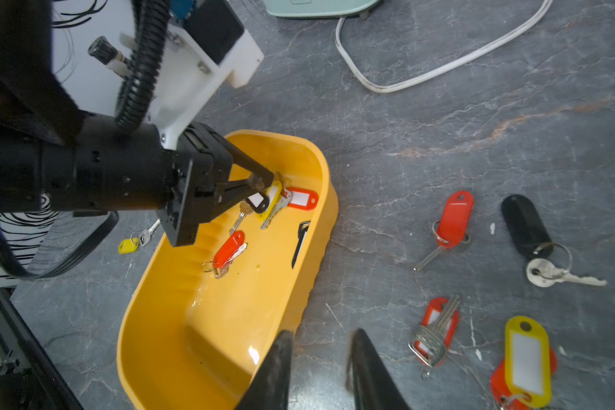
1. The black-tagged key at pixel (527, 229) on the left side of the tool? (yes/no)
no
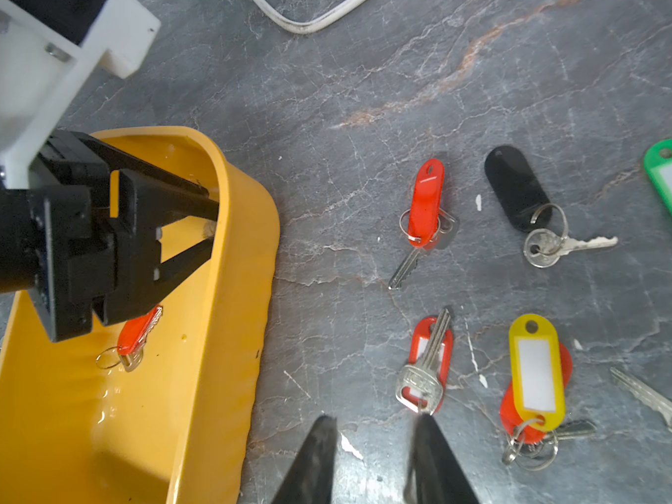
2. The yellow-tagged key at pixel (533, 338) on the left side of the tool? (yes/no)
no
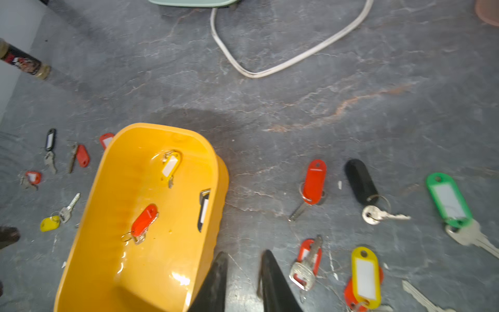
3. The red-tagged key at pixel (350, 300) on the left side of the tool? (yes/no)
no
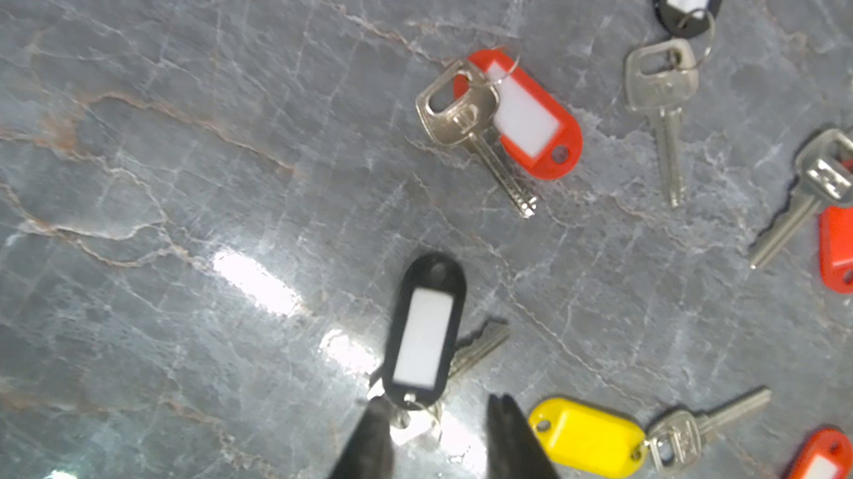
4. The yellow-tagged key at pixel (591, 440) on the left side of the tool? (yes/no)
no
